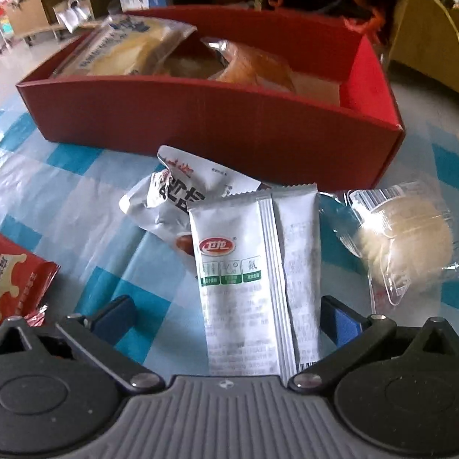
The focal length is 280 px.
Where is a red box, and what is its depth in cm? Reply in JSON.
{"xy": [278, 137], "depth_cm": 15.0}
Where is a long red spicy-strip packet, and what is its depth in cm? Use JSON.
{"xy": [5, 278], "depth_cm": 14.4}
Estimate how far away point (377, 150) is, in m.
0.13
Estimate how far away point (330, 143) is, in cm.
14.1
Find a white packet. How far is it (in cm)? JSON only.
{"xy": [156, 203], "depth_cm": 16.7}
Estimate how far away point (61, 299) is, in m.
0.15
